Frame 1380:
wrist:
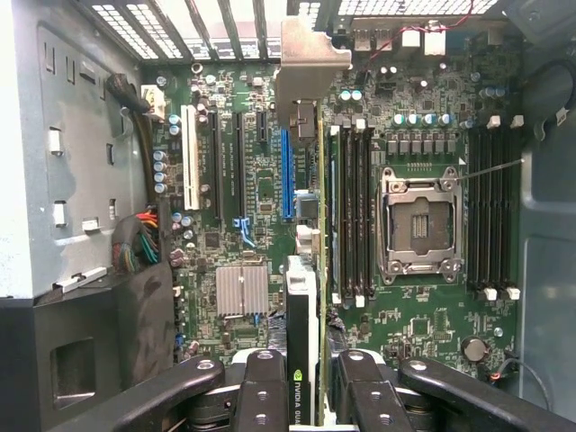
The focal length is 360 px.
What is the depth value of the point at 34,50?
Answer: about 17.2 cm
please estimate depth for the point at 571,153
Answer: about 26.3 cm
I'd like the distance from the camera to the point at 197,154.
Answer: about 30.1 cm
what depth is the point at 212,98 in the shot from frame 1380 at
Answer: about 30.3 cm
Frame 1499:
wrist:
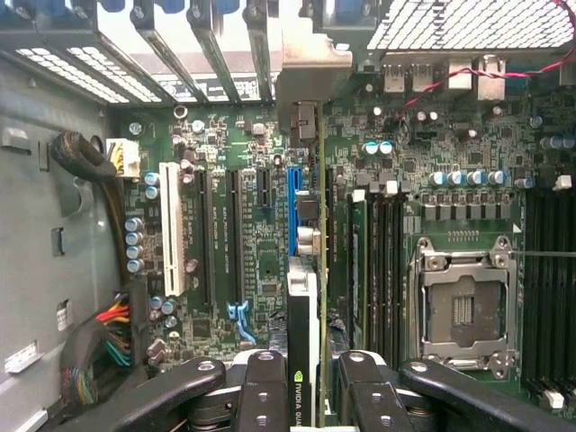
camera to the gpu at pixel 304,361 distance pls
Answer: about 12.5 cm
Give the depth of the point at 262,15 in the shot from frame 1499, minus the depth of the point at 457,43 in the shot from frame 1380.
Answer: -17.0 cm
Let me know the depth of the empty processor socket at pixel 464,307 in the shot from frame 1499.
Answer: about 24.6 cm
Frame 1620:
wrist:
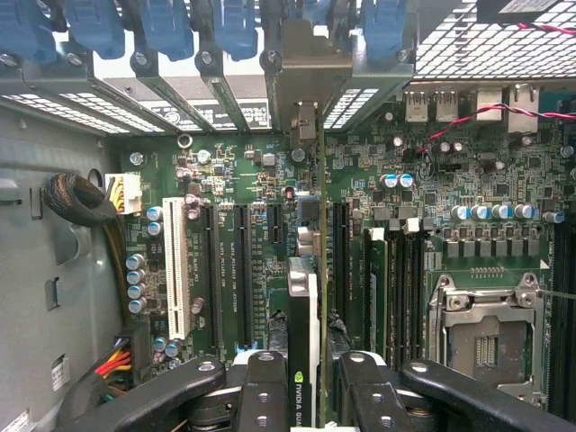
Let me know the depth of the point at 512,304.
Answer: about 22.7 cm
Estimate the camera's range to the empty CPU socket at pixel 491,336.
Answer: about 22.9 cm
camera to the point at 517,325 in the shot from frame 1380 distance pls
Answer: about 32.1 cm
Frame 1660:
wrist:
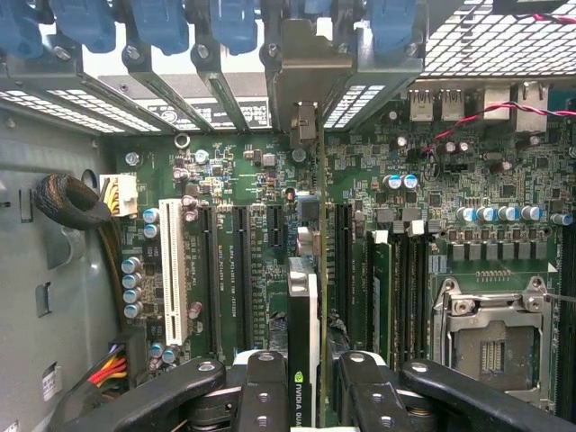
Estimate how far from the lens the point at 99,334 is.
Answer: about 20.2 cm
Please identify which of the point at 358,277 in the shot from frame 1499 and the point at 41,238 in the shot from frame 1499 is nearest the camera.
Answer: the point at 41,238 in the shot from frame 1499
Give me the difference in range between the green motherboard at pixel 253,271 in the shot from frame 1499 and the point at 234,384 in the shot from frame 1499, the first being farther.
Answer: about 14.7 cm
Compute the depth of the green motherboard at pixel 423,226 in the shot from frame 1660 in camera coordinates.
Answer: about 20.0 cm
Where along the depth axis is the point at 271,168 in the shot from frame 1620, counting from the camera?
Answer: about 22.1 cm
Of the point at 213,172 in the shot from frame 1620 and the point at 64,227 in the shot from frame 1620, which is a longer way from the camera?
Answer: the point at 213,172 in the shot from frame 1620
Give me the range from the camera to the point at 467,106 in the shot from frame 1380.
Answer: about 30.7 cm
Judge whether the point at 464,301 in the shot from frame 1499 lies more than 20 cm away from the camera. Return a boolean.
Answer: true
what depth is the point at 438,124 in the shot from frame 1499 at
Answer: about 23.8 cm
